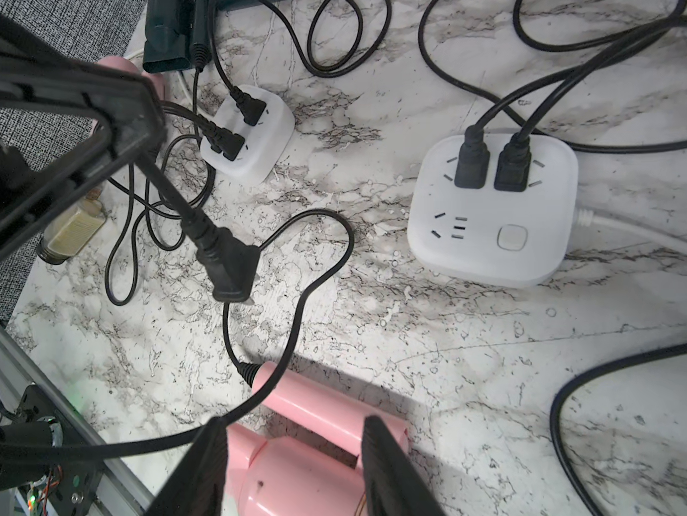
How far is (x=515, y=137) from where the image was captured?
21.4cm

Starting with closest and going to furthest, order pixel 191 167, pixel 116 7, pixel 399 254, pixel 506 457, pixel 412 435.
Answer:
pixel 506 457, pixel 412 435, pixel 399 254, pixel 191 167, pixel 116 7

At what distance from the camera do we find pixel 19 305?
19.86 inches

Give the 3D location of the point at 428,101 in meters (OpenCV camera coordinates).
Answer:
(0.076, -0.136, 0.322)

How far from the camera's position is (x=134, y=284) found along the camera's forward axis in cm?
39.3

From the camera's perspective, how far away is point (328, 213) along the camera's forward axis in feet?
1.075

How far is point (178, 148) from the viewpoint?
44.3cm

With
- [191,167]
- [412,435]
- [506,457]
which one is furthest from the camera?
[191,167]

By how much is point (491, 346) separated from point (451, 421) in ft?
0.187

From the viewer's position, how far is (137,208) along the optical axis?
1.463ft

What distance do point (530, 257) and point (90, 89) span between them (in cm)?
24.5

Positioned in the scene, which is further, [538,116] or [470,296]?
[470,296]

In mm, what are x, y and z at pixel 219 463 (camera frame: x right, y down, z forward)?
(-32, 49, 82)

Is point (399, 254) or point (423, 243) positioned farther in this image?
point (399, 254)

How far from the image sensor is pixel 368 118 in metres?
0.342

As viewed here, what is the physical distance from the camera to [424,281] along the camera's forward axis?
0.283 metres

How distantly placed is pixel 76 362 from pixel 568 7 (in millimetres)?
648

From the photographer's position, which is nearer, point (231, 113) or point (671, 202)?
point (671, 202)

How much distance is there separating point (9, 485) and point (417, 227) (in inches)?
19.80

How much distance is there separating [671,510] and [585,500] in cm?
3.6

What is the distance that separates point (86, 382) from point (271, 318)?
0.292 meters

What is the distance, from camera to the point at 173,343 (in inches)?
14.21

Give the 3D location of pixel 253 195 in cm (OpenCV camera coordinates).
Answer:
(-10.5, -6.7, 37.1)
